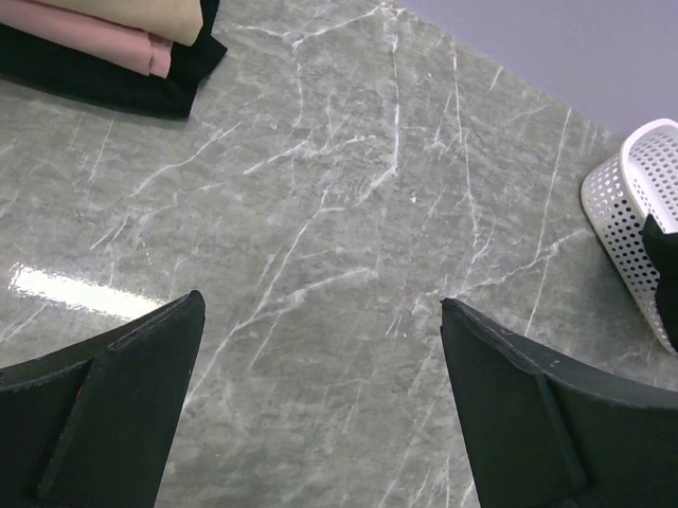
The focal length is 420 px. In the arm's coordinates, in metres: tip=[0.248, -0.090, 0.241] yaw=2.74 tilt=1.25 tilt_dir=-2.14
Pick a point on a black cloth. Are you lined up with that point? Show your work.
Black cloth: pixel (36, 62)
Where the gripper would land if it went straight down: (207, 356)
Error right in the image ≈ -0.160 m
Error up in the image ≈ 0.210 m
Image right, in the arm's axes = (cos(yaw), sin(yaw)) = (cos(2.74), sin(2.74)) = (-0.920, 0.391)
Image up, in the arm's axes = (-sin(yaw), cos(yaw)) = (-0.391, -0.920)
Move = error right × image right + error up × image up = -0.160 × (-0.920, 0.391) + 0.210 × (-0.391, -0.920) = (0.065, -0.256) m
Target = tip + move = (0.248, -0.090) + (0.065, -0.256) = (0.313, -0.346) m
Distance to move = √(0.065² + (-0.256)²) = 0.264 m
Lined up (within 0.02 m)? 0.264 ≥ 0.02, so no
